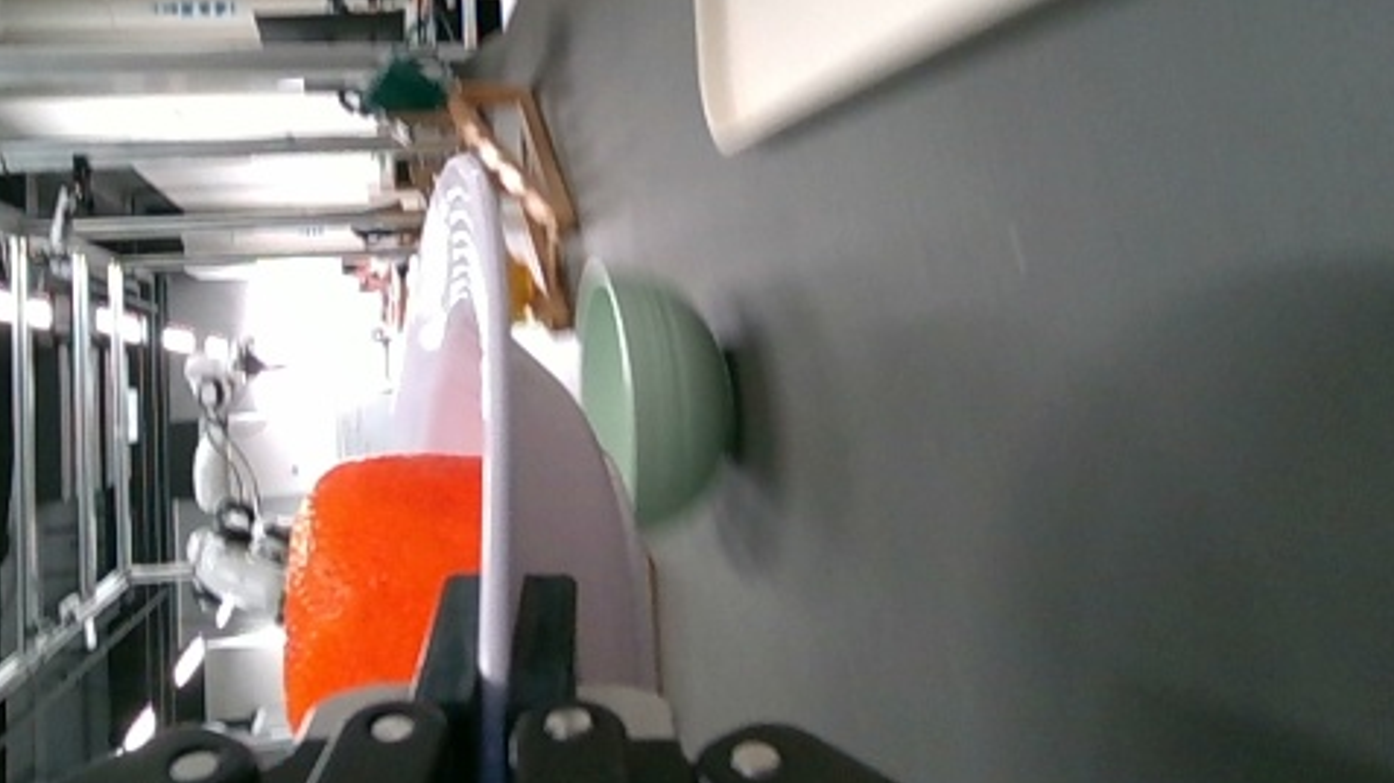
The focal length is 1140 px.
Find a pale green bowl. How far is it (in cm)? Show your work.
Position in the image: (653, 369)
Edge pixels: (601, 263), (701, 487)
Apparent span = sqrt((701 - 601)^2 + (487 - 263)^2) = 245 px
Physical span ≈ 11.6 cm
Depth = focal length * physical span / apparent span = 1140 * 11.6 / 245 = 54.0 cm
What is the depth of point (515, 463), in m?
0.184
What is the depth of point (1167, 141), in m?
0.229
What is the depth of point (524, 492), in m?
0.183
